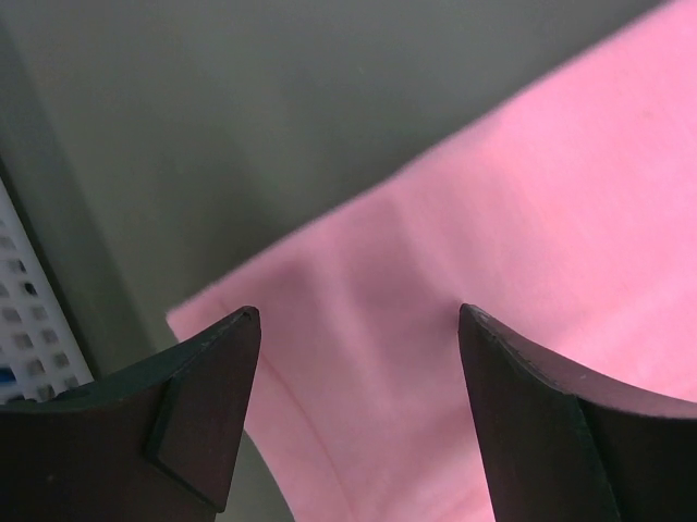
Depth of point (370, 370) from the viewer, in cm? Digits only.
16.2
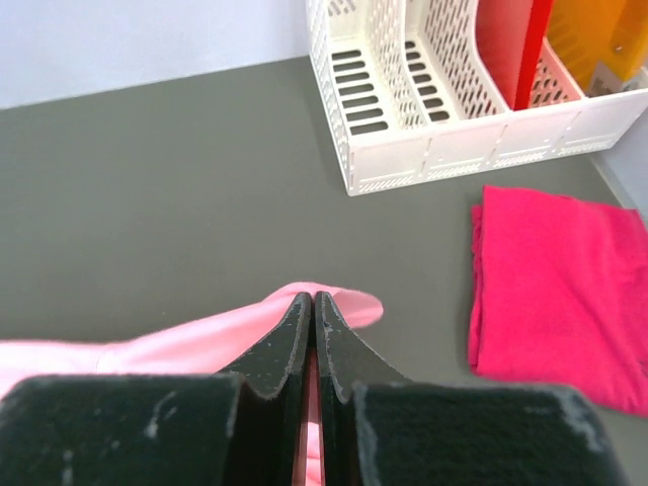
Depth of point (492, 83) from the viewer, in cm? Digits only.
41.0
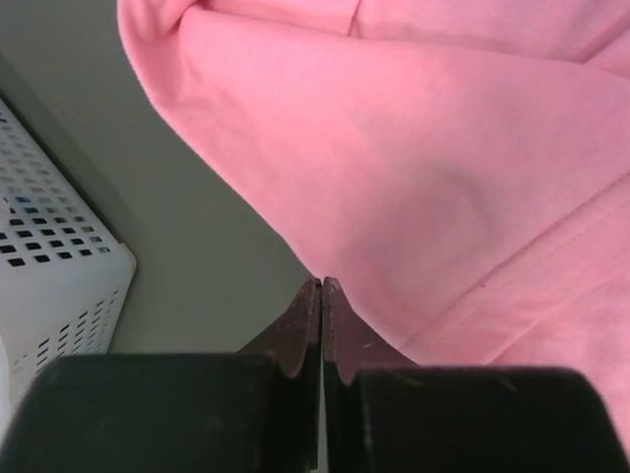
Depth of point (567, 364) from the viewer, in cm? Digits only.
14.4
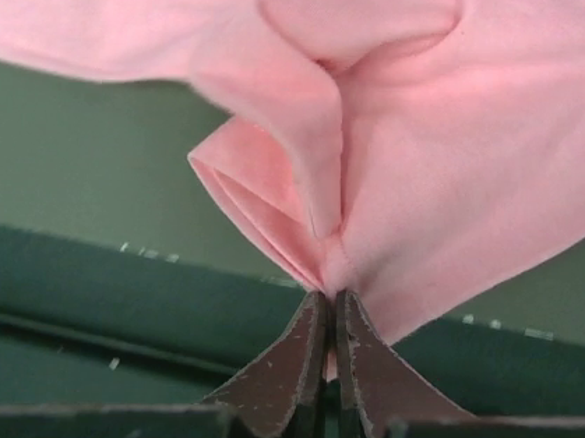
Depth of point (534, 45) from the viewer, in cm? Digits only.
15.6
